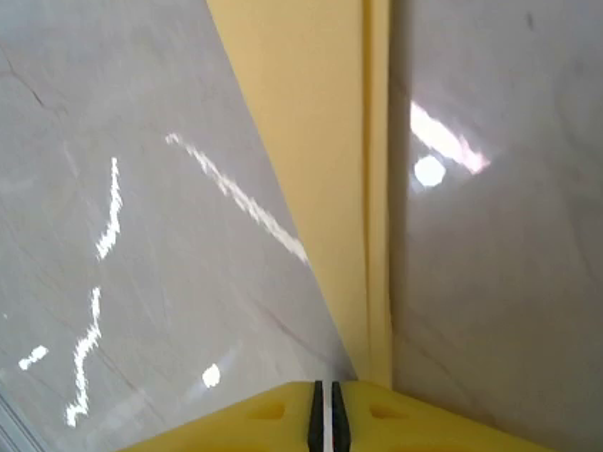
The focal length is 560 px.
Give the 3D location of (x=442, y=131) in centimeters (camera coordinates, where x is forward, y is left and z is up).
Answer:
(6.4, -1.6, 1.1)

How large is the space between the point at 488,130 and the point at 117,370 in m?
0.122

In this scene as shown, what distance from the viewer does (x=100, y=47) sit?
0.099 meters

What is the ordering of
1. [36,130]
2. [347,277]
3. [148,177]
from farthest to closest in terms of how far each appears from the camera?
[36,130], [148,177], [347,277]

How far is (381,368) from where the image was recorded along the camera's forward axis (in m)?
0.085

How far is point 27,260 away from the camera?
160mm

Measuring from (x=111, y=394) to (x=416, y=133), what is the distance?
0.418 ft

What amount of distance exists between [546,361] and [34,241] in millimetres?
131

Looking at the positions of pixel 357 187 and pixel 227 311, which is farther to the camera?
pixel 227 311

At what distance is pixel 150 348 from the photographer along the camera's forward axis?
0.436 feet

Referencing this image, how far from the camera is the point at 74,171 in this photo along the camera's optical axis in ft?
0.402

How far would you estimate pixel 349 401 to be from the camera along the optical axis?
0.081 m

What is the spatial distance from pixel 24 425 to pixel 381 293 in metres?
0.206

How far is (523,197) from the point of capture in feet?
0.200

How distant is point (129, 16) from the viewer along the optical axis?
0.091 metres

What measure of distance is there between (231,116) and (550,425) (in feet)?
0.201

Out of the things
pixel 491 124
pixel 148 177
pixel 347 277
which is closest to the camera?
pixel 491 124

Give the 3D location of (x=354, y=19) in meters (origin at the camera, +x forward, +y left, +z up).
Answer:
(0.065, -0.006, 0.024)

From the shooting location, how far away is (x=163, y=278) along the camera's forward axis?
11.6cm

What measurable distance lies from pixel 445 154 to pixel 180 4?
1.82 inches

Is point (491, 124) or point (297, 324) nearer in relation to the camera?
point (491, 124)

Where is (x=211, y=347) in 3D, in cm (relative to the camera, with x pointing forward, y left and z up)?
(11.5, 1.8, -2.4)
